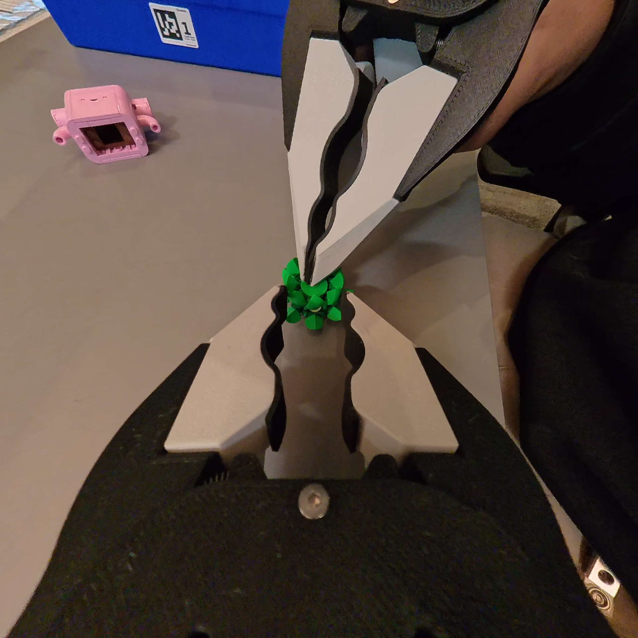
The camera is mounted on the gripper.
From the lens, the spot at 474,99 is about 9.1 centimeters away.
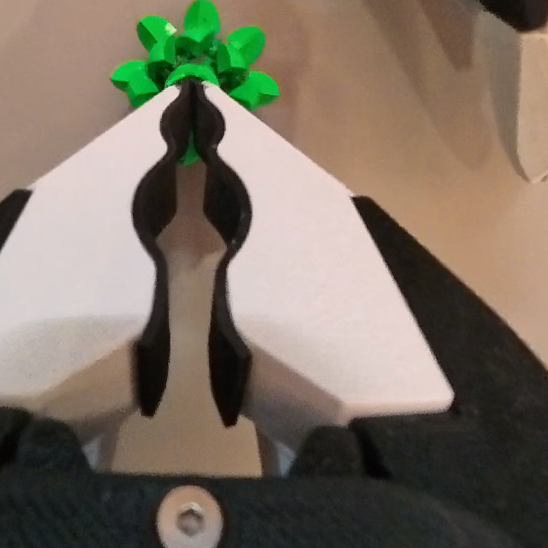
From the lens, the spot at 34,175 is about 19.1 centimeters away.
